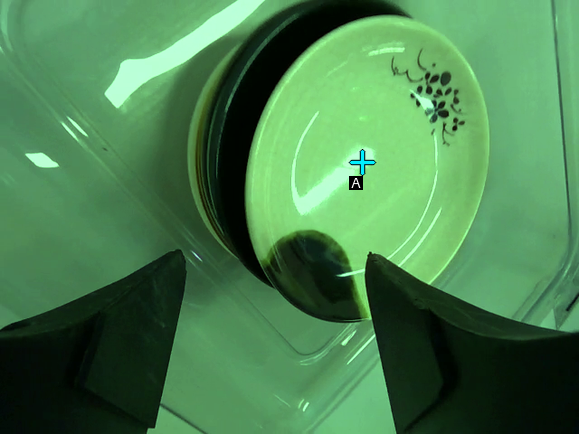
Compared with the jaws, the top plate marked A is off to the right.
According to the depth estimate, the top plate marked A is 18.0 centimeters from the camera.
